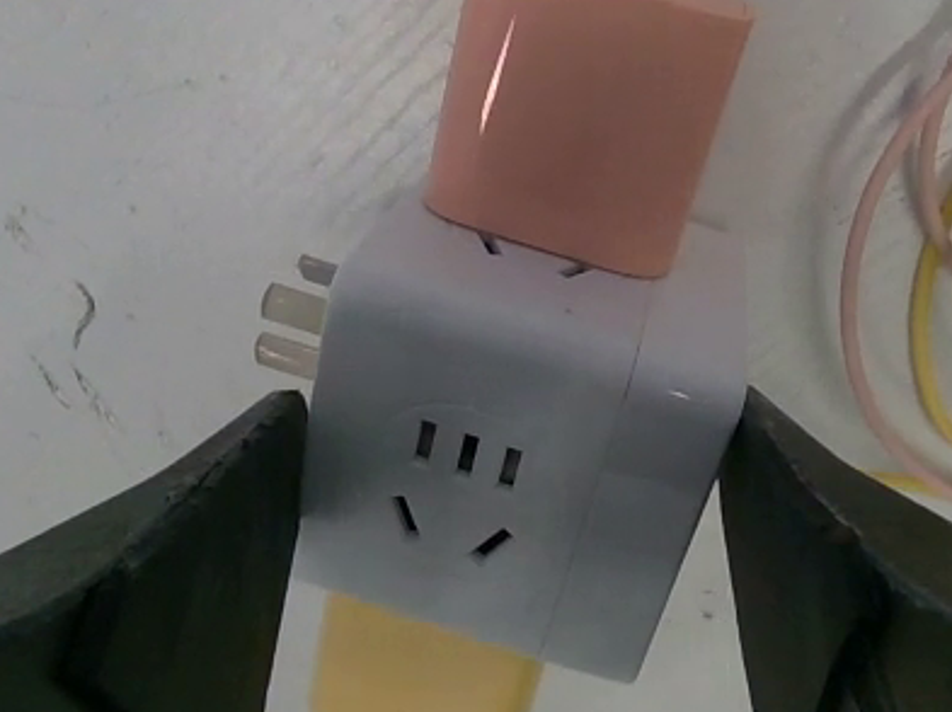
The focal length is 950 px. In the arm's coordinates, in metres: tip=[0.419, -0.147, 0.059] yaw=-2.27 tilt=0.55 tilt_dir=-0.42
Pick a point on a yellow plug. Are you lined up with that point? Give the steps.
Yellow plug: pixel (413, 688)
Going straight down, the gripper lands at: (518, 398)
Error right in the image ≈ -0.015 m
Error up in the image ≈ -0.045 m
Image right, in the arm's axes = (cos(yaw), sin(yaw)) = (cos(-2.27), sin(-2.27)) = (-0.644, -0.765)
Image up, in the arm's axes = (-sin(yaw), cos(yaw)) = (0.765, -0.644)
Move = error right × image right + error up × image up = -0.015 × (-0.644, -0.765) + (-0.045) × (0.765, -0.644) = (-0.025, 0.040) m
Target = tip + move = (0.419, -0.147) + (-0.025, 0.040) = (0.394, -0.107) m
Distance to move = √((-0.025)² + 0.040²) = 0.047 m
Lined up (within 0.02 m)? 0.047 ≥ 0.02, so no
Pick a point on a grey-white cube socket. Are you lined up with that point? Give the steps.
Grey-white cube socket: pixel (524, 410)
Going straight down, the gripper lands at: (518, 398)
Error right in the image ≈ 0.005 m
Error up in the image ≈ 0.008 m
Image right, in the arm's axes = (cos(yaw), sin(yaw)) = (cos(-2.27), sin(-2.27)) = (-0.644, -0.765)
Image up, in the arm's axes = (-sin(yaw), cos(yaw)) = (0.765, -0.644)
Move = error right × image right + error up × image up = 0.005 × (-0.644, -0.765) + 0.008 × (0.765, -0.644) = (0.003, -0.009) m
Target = tip + move = (0.419, -0.147) + (0.003, -0.009) = (0.422, -0.156) m
Distance to move = √(0.003² + (-0.009)²) = 0.009 m
Lined up (within 0.02 m)? 0.009 < 0.02, so yes
